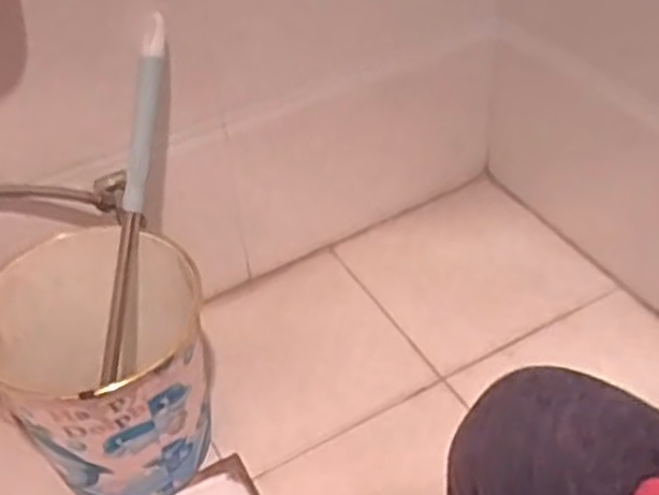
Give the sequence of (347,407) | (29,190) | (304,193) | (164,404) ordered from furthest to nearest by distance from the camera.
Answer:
(304,193) > (347,407) > (29,190) > (164,404)

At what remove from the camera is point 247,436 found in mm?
1072

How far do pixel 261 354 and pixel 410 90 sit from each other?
455 millimetres

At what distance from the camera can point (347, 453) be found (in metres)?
1.016

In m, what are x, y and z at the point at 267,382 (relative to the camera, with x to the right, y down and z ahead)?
(-0.086, 0.189, 1.115)

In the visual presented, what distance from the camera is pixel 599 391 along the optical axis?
44.6cm

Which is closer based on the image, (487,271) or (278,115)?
(278,115)

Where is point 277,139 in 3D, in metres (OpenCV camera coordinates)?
(-0.074, -0.153, 1.150)

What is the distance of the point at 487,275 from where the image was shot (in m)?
1.266

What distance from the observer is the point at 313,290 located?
4.047 feet

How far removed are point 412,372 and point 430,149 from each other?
40.7 cm

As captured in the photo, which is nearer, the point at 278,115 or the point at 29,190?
the point at 29,190

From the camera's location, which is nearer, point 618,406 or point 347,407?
point 618,406

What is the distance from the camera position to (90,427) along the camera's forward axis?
2.710ft

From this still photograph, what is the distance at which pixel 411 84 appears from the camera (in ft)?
4.016

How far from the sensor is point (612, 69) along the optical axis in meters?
1.115

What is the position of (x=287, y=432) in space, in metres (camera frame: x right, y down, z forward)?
(-0.057, 0.250, 1.081)

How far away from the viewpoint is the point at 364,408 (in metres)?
1.106

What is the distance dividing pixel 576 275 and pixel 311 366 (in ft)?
1.435

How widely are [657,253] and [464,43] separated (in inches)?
15.99

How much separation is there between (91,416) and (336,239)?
2.082 feet

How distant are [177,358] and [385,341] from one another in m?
0.413

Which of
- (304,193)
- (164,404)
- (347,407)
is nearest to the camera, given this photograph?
(164,404)
